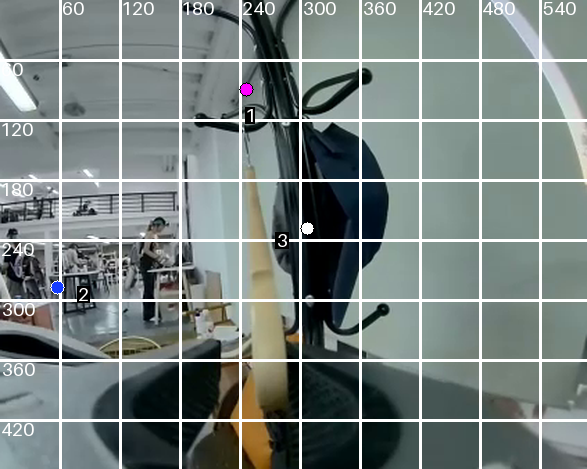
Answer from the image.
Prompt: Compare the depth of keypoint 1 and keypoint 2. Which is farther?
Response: Keypoint 2.

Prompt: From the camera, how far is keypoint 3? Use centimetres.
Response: 27.1cm.

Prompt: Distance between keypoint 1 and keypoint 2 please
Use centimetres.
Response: 445.0cm.

